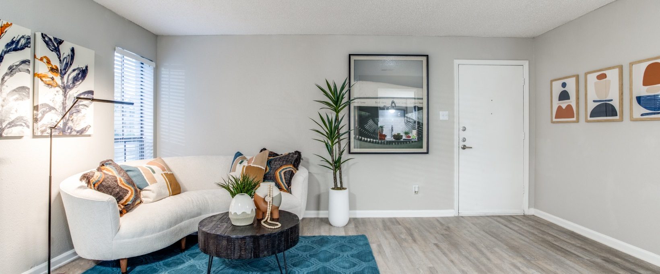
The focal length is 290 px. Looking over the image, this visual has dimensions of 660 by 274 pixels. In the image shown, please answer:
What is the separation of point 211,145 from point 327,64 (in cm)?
179

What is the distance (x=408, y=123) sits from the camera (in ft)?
12.2

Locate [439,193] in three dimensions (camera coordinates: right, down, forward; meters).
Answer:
(1.42, 0.72, 3.80)

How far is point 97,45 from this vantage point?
9.13 ft

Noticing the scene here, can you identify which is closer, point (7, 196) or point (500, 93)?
point (7, 196)

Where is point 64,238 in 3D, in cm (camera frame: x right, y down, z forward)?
(-222, 85, 246)

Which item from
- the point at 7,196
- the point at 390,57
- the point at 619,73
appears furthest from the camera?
the point at 390,57

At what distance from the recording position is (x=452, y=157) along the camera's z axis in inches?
149

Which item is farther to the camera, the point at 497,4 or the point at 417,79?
the point at 417,79

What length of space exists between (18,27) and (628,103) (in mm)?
4960

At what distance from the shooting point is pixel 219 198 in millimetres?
2832

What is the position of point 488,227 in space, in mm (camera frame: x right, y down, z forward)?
(1790, 1023, 3316)

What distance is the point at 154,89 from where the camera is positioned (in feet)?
12.0

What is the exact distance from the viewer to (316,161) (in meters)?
3.73

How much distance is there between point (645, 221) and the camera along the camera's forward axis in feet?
8.34

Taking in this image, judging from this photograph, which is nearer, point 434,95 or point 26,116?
point 26,116

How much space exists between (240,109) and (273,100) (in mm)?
424

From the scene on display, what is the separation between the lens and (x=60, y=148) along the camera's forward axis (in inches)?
95.0

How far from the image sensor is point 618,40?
2764 mm

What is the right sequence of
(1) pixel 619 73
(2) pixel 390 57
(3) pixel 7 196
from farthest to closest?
(2) pixel 390 57, (1) pixel 619 73, (3) pixel 7 196

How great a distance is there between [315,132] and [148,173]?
1.85 m

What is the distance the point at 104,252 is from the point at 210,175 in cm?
130

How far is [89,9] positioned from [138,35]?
0.66m
